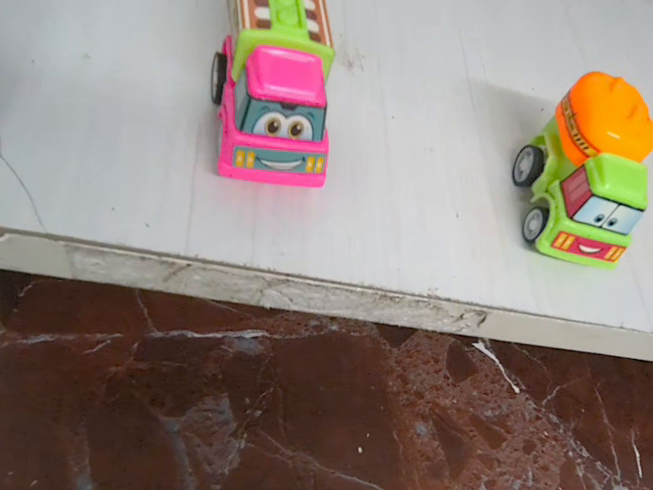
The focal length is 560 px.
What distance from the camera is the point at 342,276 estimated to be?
15.4cm

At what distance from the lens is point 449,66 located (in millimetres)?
226

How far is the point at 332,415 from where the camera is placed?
201 mm

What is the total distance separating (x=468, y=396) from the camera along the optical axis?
0.735ft

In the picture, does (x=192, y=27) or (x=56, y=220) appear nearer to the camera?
(x=56, y=220)

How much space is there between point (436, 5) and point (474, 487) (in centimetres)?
18.2

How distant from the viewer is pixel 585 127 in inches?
6.85

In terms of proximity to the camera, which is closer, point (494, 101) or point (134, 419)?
point (134, 419)

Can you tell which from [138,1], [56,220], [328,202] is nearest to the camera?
[56,220]

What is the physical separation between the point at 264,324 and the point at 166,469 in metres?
0.06

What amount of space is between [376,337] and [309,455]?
0.06 m

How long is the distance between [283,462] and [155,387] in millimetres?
50

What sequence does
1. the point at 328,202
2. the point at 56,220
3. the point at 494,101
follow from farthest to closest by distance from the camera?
1. the point at 494,101
2. the point at 328,202
3. the point at 56,220

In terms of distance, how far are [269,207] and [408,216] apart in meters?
0.04

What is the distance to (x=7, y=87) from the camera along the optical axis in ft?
0.51

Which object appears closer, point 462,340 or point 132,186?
point 132,186

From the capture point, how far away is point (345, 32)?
21.6 cm

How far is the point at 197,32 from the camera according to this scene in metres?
0.19

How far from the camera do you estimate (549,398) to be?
0.24m

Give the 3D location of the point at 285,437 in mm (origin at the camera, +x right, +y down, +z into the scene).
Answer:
(-15, 64, 191)

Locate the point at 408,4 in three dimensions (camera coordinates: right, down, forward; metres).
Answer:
(0.033, -0.087, 0.240)

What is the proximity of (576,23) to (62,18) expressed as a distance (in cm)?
22.3

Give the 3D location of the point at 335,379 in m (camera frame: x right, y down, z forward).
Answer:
(0.003, 0.049, 0.210)
